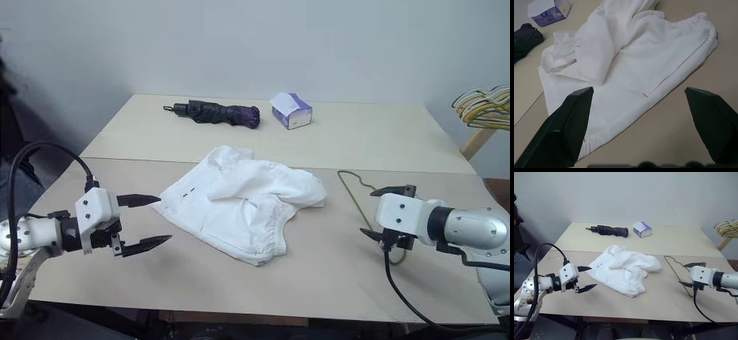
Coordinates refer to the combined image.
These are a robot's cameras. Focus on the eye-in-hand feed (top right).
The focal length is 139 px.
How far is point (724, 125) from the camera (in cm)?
6.4
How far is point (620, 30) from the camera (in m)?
0.31
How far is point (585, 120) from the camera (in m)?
0.09
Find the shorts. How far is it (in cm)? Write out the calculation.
Location: (629, 62)
Edges: (547, 109), (684, 19)
Apparent span = √((684 - 547)² + (109 - 19)²) = 164 px
Actual span ≈ 32.5 cm
Depth = focal length · actual span / apparent span = 139 · 32.5 / 164 = 27.5 cm
